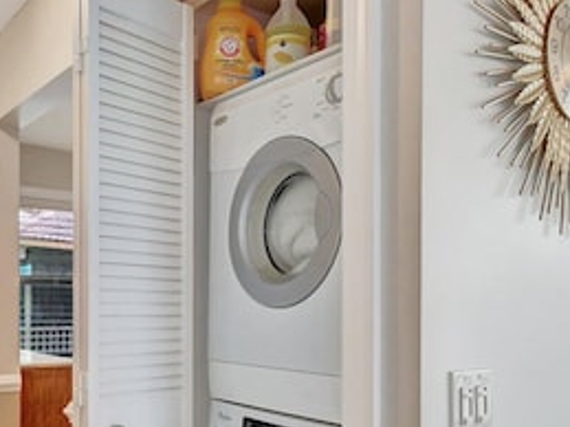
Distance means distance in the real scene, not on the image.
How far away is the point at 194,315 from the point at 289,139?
1.75 ft

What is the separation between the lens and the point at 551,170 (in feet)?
4.69

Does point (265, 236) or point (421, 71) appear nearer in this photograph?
point (421, 71)

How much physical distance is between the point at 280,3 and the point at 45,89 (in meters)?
1.11

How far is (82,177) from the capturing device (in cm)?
146

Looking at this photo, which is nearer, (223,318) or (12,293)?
(223,318)

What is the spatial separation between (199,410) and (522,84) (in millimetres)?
1098

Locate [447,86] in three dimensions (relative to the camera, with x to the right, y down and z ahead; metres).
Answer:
(0.27, -0.21, 1.20)

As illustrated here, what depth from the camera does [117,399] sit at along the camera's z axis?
1.45 m

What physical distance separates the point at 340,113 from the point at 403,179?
1.15ft

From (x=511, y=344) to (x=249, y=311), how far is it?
620 millimetres

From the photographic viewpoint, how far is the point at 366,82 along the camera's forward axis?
46.7 inches

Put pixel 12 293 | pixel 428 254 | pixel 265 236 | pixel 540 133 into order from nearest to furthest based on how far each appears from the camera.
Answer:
pixel 428 254 → pixel 540 133 → pixel 265 236 → pixel 12 293

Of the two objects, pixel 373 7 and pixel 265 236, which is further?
pixel 265 236

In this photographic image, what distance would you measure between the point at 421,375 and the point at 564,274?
1.73 feet

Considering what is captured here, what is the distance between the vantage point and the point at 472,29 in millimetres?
1270

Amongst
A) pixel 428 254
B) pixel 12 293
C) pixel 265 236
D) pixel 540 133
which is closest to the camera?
pixel 428 254

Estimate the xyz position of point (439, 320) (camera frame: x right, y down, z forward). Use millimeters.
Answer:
(258, 188, 1128)

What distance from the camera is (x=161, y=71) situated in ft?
5.55

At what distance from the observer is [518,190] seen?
1.35 metres

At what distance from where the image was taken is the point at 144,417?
152 cm

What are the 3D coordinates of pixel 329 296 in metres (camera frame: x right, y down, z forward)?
(0.09, 0.19, 1.42)

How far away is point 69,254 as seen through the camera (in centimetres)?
505
